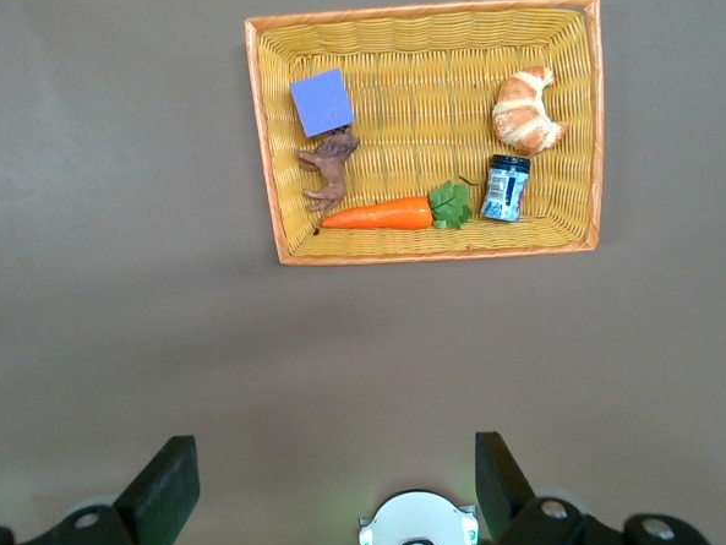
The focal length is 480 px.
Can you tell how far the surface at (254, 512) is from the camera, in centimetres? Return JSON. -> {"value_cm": 74.0}
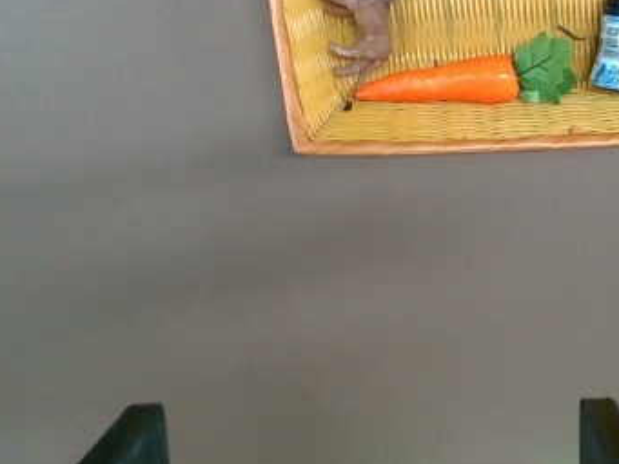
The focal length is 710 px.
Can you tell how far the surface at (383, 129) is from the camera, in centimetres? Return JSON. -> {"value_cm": 59.0}
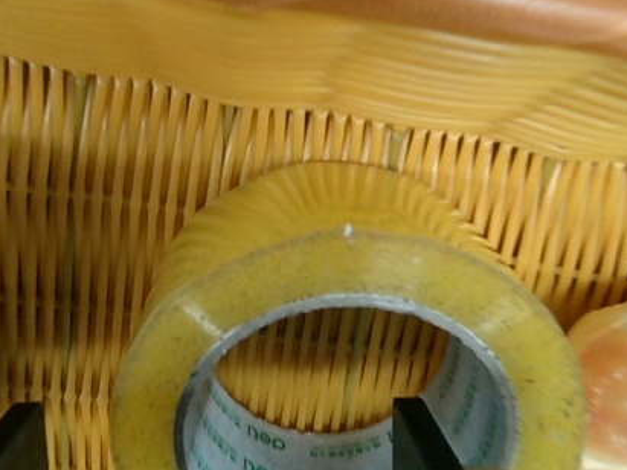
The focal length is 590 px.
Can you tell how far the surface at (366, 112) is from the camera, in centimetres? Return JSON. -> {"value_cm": 15.5}
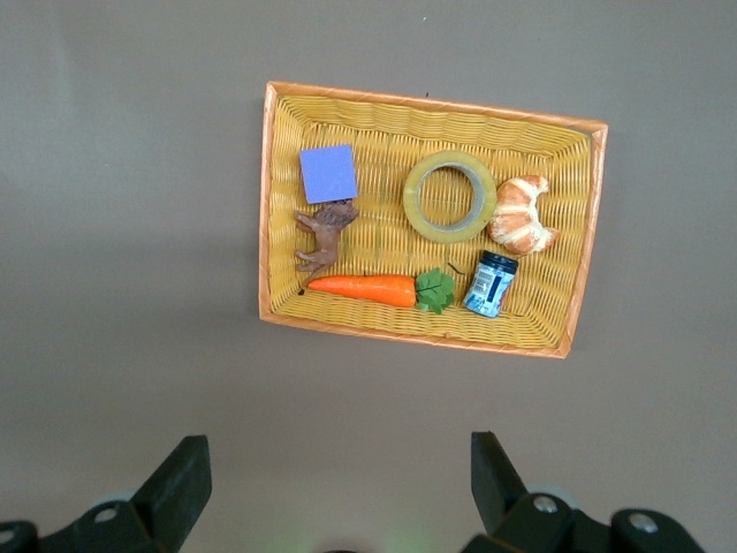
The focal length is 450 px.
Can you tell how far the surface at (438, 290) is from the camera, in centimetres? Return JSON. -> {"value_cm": 57.2}
